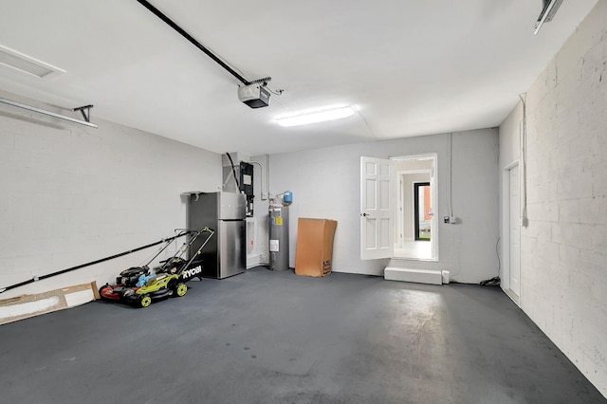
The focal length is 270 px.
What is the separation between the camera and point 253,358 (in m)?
2.32

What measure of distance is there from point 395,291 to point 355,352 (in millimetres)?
2180

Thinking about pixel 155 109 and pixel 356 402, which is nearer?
pixel 356 402

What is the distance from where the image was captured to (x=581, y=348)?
2.09m

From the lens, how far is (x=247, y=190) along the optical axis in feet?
21.5

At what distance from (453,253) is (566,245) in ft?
8.77

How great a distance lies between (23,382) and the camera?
2023mm

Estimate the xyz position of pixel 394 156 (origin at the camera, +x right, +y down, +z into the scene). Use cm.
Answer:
(184, -94, 546)

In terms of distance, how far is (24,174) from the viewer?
3.36 m

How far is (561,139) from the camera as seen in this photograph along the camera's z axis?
7.96 ft

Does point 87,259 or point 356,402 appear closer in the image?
point 356,402

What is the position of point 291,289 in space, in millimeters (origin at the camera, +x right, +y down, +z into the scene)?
(-199, 1473, 4508)

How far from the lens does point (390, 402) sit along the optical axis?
1.78 meters

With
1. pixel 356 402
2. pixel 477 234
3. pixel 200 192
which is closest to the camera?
pixel 356 402

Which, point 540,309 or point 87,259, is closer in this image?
point 540,309

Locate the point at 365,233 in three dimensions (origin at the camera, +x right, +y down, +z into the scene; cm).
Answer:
(118, 61, 512)

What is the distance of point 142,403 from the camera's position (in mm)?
1777

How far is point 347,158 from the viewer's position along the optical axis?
5.86 metres

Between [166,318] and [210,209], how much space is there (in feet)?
8.34

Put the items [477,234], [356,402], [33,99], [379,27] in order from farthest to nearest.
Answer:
[477,234], [33,99], [379,27], [356,402]

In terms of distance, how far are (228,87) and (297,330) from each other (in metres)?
2.83

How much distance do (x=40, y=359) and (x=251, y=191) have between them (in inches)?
188

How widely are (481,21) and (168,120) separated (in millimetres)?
4073
